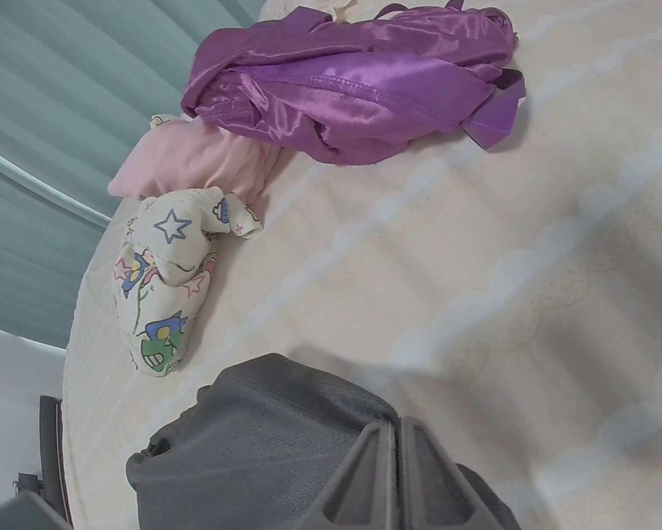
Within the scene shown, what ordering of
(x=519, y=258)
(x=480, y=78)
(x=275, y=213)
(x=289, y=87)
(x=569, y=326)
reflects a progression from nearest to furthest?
1. (x=569, y=326)
2. (x=519, y=258)
3. (x=480, y=78)
4. (x=289, y=87)
5. (x=275, y=213)

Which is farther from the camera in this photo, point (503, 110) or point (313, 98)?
point (313, 98)

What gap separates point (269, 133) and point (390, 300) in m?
0.130

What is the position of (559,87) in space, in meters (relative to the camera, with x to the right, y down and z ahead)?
(0.136, -0.118, 0.111)

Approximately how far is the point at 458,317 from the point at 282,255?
129 millimetres

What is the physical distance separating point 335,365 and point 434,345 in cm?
5.3

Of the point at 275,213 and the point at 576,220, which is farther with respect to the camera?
the point at 275,213

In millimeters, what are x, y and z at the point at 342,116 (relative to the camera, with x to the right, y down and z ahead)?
(4, -83, 141)

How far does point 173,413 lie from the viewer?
0.695 feet

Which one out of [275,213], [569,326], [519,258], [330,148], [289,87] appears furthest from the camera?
[275,213]

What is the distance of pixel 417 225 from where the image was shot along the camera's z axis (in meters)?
0.136

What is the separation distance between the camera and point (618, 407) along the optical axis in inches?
2.07

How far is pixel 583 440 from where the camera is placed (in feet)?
0.185

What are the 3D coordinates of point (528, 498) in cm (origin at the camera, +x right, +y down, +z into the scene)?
(6.9, 8.8, 6.0)

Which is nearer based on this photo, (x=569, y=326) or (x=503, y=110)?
(x=569, y=326)

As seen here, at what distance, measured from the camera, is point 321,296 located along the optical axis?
0.512ft

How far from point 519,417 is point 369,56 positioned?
18.7 cm

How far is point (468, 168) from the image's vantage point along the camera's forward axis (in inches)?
5.11

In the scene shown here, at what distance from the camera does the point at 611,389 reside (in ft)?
0.186

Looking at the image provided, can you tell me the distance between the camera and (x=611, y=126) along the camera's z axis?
85mm

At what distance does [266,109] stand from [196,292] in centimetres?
14.6

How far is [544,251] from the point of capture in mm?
91
